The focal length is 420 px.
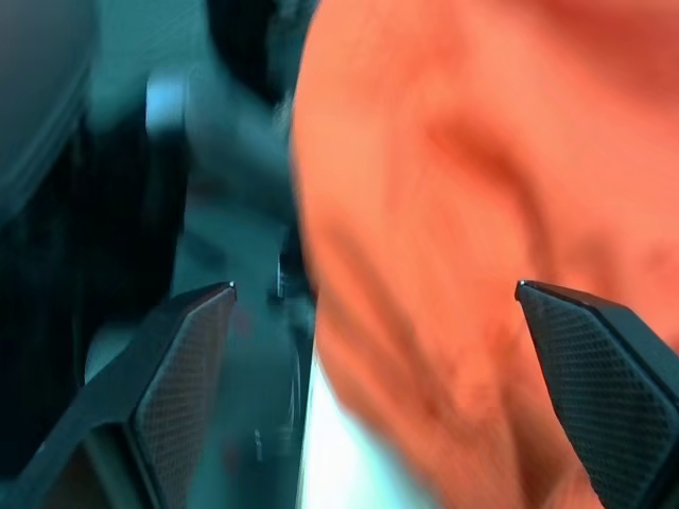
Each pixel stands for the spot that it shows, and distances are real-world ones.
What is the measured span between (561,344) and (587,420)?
15mm

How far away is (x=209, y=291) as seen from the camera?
0.096 m

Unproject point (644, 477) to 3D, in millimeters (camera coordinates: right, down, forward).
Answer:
(47, 34, 64)

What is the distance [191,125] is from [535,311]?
27.3cm

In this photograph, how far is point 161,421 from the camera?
63mm

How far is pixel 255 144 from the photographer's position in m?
0.353

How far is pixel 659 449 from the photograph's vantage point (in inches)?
2.38

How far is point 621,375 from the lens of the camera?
6.7cm

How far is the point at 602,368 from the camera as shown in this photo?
7.2cm

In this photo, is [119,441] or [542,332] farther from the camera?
[542,332]

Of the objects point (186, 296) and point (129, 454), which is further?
point (186, 296)

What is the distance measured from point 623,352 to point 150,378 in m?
0.074

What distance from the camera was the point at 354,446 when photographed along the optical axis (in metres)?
0.139

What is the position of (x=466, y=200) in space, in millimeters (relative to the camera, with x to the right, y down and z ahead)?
(39, -16, 123)

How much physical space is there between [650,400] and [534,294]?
0.039 metres

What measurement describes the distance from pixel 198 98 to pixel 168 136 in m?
0.037

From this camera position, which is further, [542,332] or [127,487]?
[542,332]

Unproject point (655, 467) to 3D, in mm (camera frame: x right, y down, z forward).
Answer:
(47, 31, 61)

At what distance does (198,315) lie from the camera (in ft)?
0.263

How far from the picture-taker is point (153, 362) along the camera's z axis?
6.5cm
